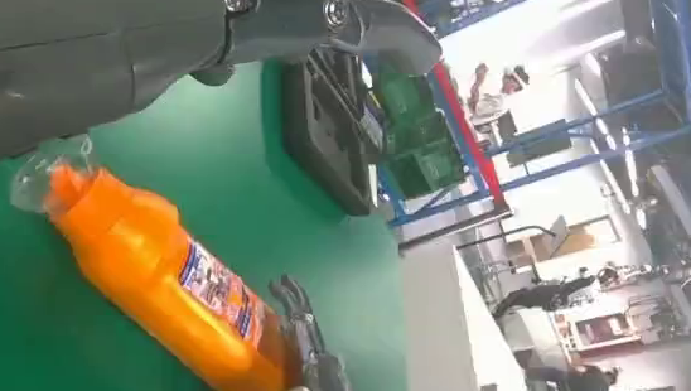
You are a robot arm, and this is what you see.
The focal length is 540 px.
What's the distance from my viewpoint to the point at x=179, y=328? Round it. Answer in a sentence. The camera sees the point at x=179, y=328 at a depth of 36 centimetres.
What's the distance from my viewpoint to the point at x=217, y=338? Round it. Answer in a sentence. The camera sees the point at x=217, y=338 at a depth of 37 centimetres.
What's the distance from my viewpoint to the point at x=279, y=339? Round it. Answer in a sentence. The camera sees the point at x=279, y=339 at a depth of 43 centimetres.
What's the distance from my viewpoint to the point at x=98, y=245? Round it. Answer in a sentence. The camera sees the point at x=98, y=245 at a depth of 32 centimetres.
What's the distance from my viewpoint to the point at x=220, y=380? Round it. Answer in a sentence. The camera sees the point at x=220, y=380 at a depth of 39 centimetres.
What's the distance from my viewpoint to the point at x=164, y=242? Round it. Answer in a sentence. The camera sees the point at x=164, y=242 at a depth of 35 centimetres.
